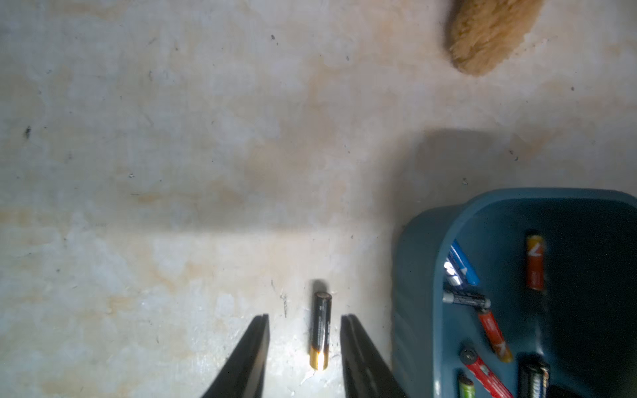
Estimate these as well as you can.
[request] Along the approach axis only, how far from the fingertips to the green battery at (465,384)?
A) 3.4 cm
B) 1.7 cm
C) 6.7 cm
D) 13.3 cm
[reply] A
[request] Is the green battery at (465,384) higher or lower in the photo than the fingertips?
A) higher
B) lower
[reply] B
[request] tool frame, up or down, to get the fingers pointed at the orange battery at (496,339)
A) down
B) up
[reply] A
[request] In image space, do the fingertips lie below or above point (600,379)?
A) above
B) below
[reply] A
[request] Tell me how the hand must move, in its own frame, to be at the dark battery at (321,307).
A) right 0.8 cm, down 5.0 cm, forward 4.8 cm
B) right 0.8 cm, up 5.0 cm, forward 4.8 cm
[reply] A
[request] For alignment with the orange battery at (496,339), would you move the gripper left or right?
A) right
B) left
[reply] A
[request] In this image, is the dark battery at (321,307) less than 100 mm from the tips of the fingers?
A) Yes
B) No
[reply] A
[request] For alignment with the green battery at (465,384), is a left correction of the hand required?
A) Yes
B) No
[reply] B
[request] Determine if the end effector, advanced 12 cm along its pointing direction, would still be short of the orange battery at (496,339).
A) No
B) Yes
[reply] A
